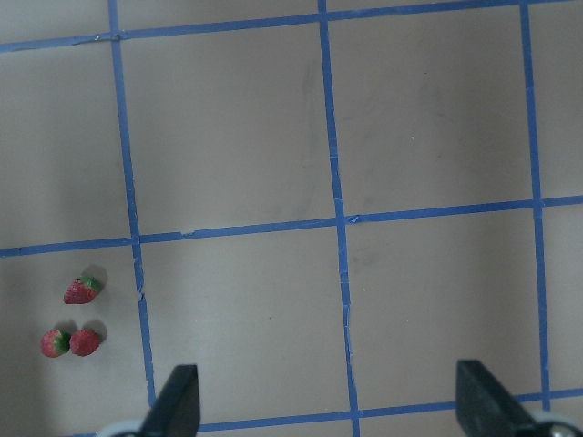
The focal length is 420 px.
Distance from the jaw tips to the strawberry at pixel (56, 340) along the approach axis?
The strawberry at pixel (56, 340): 30.8 centimetres.
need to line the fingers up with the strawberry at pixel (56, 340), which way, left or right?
My answer: left.
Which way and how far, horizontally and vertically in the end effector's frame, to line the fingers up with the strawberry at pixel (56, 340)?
Move the gripper 28.6 centimetres left and 11.3 centimetres down.
